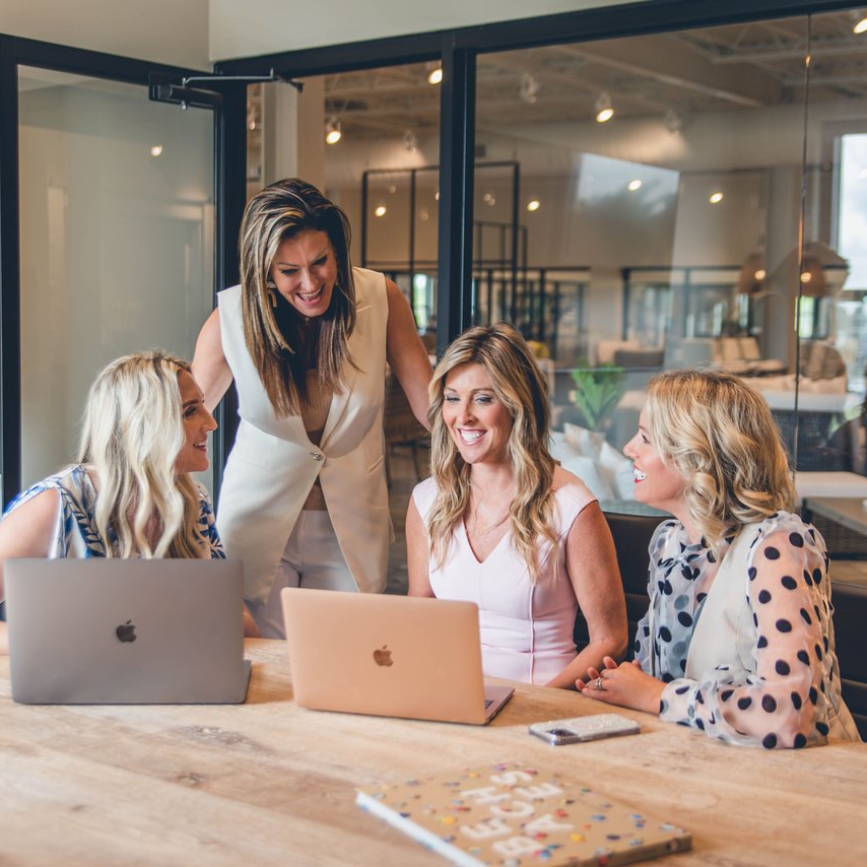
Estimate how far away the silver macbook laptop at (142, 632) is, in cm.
192.5
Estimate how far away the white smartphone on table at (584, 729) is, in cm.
183.8
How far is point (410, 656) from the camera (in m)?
1.871
